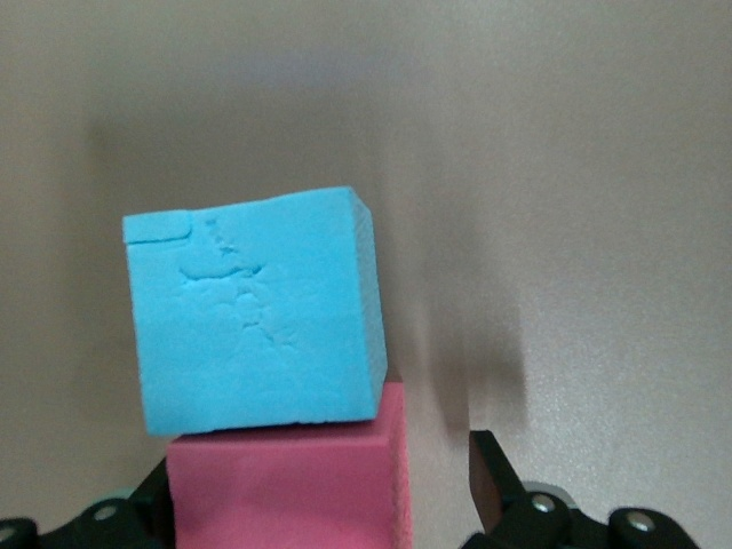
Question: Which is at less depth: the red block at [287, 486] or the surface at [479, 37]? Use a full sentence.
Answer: Between the red block at [287, 486] and the surface at [479, 37], the one closer to the camera is the red block at [287, 486].

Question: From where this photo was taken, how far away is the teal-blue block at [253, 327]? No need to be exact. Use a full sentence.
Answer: The camera is separated from the teal-blue block at [253, 327] by 11 centimeters.

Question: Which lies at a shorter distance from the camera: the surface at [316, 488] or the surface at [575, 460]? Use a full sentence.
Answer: Between the surface at [316, 488] and the surface at [575, 460], the one more in the foreground is the surface at [316, 488].

